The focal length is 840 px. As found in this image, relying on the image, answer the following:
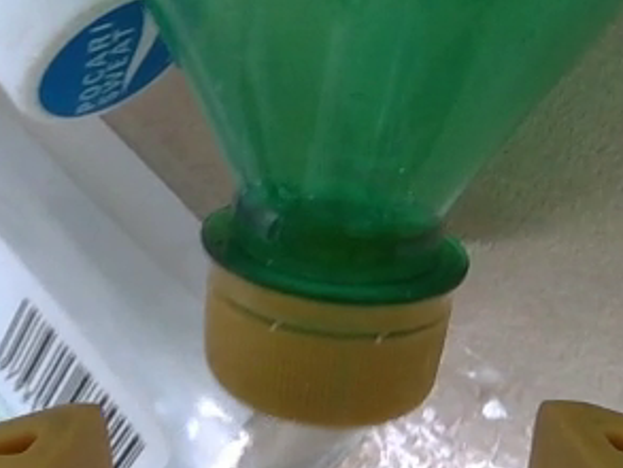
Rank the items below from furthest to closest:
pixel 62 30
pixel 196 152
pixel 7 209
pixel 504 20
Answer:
pixel 196 152 → pixel 7 209 → pixel 62 30 → pixel 504 20

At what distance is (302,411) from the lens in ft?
0.319

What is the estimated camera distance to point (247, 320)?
9.6 cm

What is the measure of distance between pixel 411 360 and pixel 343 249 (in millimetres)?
15

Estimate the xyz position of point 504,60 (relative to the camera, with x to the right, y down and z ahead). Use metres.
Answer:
(0.019, -0.017, 0.080)

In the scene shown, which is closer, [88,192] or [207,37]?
[207,37]

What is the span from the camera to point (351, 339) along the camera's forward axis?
0.093 m

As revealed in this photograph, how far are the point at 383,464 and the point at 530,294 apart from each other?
0.041 metres

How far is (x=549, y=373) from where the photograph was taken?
0.415 ft

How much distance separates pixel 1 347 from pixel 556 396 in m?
0.082

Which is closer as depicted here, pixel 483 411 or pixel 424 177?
pixel 424 177

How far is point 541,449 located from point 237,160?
0.046m

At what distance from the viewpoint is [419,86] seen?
81 millimetres

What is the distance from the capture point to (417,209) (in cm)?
9.2

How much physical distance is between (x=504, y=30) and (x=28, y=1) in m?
0.059

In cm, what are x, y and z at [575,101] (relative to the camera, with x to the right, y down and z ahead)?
(3.7, -1.9, 11.5)

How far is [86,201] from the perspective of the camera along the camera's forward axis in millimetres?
123

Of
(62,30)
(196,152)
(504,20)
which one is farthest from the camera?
(196,152)

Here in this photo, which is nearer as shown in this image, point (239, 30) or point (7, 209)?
point (239, 30)

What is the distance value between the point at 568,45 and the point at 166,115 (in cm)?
8.7

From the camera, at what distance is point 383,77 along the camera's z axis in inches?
3.17

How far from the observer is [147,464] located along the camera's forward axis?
0.367 feet

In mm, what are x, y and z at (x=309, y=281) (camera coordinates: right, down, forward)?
(0, 5, 92)
